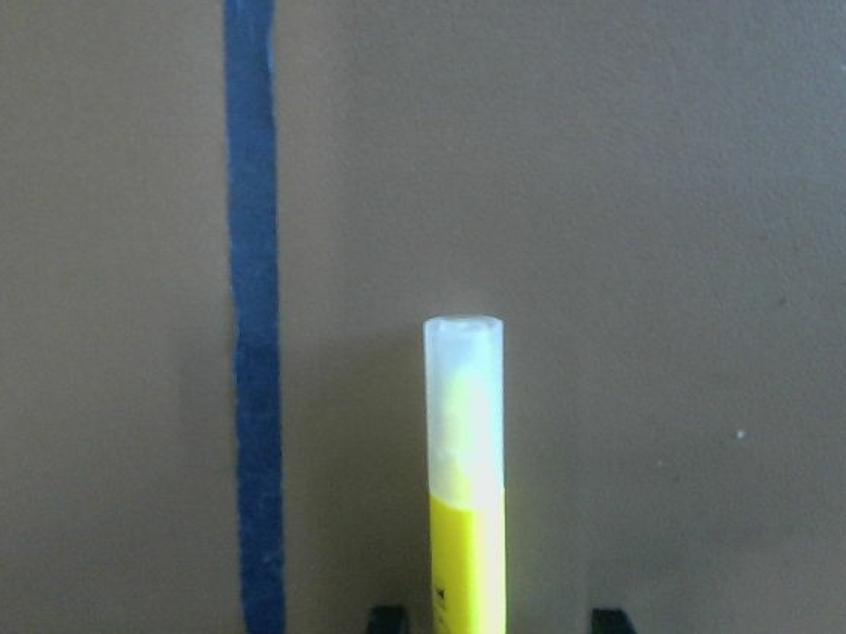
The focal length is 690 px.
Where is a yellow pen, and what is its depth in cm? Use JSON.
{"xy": [465, 471], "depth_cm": 13.8}
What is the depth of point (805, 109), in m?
0.138
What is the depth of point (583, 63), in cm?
13.7
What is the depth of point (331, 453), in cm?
15.1
